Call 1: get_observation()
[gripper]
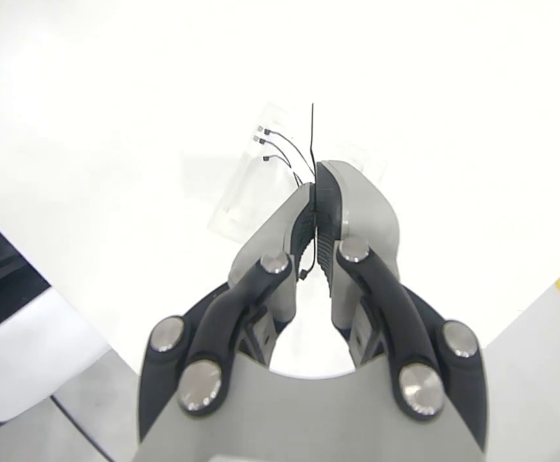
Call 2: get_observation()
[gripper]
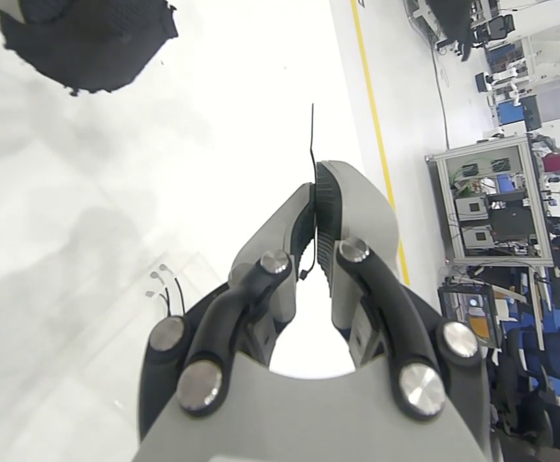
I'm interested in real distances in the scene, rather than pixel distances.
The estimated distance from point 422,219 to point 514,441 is 2.288 meters.
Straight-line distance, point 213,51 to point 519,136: 3.253 meters.
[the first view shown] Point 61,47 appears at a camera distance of 0.211 meters.
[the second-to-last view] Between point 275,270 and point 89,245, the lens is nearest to point 275,270.
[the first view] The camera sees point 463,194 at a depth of 0.236 meters.
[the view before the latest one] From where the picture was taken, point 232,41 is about 0.209 meters away.
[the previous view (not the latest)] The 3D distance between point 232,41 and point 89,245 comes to 0.189 meters.
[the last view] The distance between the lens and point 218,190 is 0.309 meters.
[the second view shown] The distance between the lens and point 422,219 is 2.704 meters.
